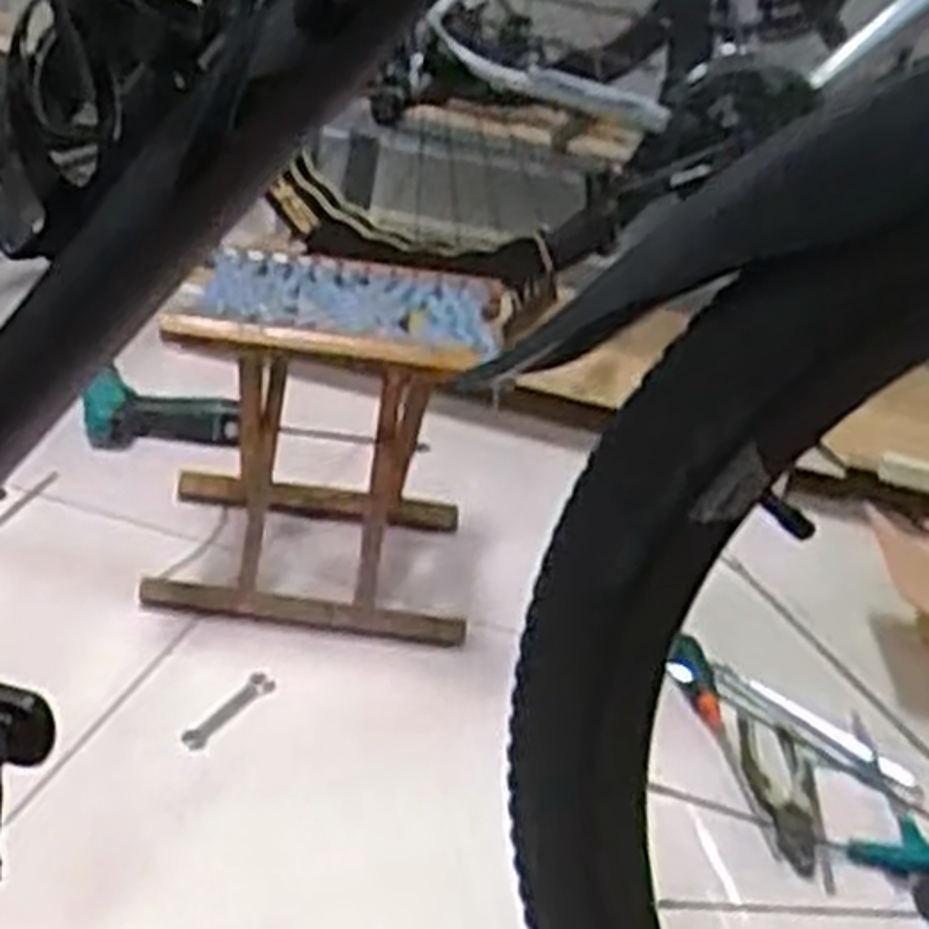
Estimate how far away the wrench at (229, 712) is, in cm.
112.0
